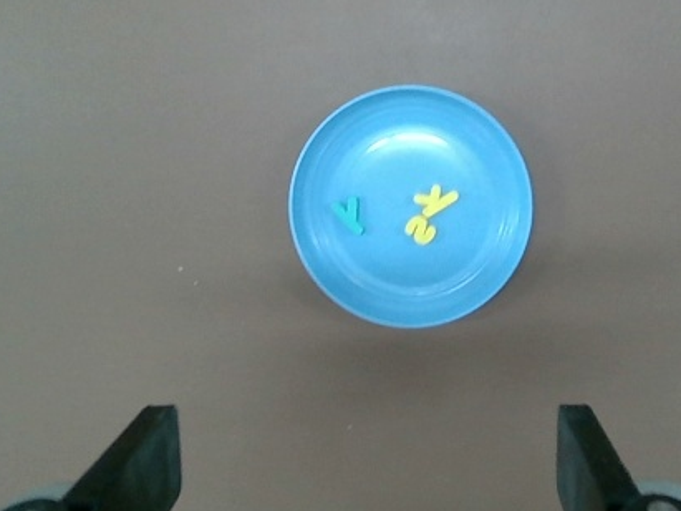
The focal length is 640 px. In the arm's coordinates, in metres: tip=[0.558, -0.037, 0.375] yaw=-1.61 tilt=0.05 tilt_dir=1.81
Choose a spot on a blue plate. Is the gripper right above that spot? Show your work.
Blue plate: at (411, 184)
Going straight down, the gripper lands at: (419, 205)
Error right in the picture ≈ -0.007 m
Error up in the picture ≈ 0.017 m
Picture right, in the arm's axes = (cos(yaw), sin(yaw)) = (cos(-1.61), sin(-1.61)) = (-0.039, -0.999)
Picture up, in the arm's axes = (-sin(yaw), cos(yaw)) = (0.999, -0.039)
Move = error right × picture right + error up × picture up = -0.007 × (-0.039, -0.999) + 0.017 × (0.999, -0.039) = (0.017, 0.006) m
Target = tip + move = (0.558, -0.037) + (0.017, 0.006) = (0.575, -0.031) m
Length of the move = √(0.017² + 0.006²) = 0.018 m
Lined up (within 0.02 m)? 0.018 < 0.02, so yes
